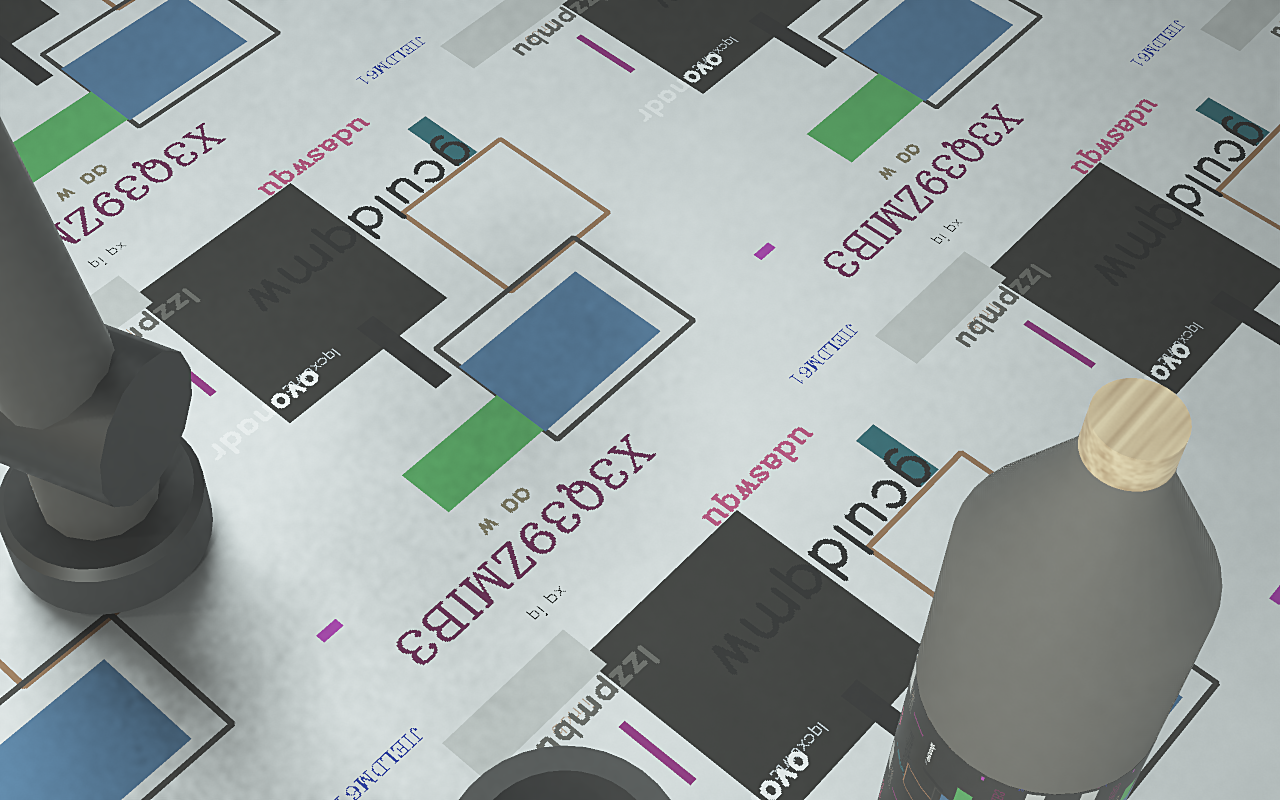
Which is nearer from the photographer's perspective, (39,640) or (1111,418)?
(1111,418)

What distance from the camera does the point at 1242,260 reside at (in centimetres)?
104.3

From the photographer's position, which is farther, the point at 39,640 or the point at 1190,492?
the point at 1190,492

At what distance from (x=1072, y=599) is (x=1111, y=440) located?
0.058m

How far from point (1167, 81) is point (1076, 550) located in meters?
0.582

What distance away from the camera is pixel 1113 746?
66.3cm

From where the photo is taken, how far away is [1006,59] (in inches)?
44.43

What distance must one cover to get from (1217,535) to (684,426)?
25.5 centimetres

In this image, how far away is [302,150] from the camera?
3.515 ft

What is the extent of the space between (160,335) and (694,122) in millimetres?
308

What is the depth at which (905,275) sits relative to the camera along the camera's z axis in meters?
1.030

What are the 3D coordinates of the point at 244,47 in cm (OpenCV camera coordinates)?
(-22.0, -19.6, 111.7)

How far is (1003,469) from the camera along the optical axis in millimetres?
660

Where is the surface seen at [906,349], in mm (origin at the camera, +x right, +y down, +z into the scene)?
(133, -25, 1001)

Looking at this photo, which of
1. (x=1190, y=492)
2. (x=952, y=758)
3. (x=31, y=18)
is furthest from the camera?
(x=31, y=18)

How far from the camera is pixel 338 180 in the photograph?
1059 mm

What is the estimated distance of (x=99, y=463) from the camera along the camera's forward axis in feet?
2.637

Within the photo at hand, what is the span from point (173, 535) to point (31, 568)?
0.062 meters

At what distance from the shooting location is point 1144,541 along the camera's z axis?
60.5 centimetres

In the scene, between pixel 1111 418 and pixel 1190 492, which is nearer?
pixel 1111 418

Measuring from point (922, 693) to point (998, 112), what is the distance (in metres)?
0.486

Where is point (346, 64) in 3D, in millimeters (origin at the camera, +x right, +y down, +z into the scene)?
(-162, -185, 1112)

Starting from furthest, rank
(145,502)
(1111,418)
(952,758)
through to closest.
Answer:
1. (145,502)
2. (952,758)
3. (1111,418)
